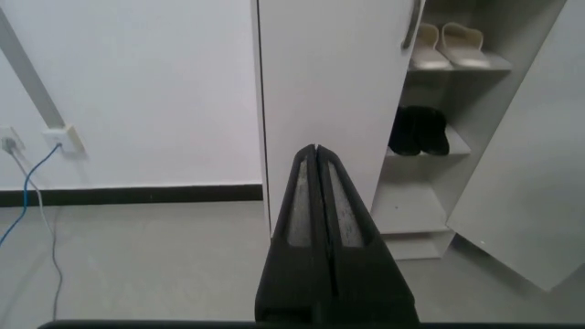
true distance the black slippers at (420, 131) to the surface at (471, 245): 19 inches
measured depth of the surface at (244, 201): 41 inches
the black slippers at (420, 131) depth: 30 inches
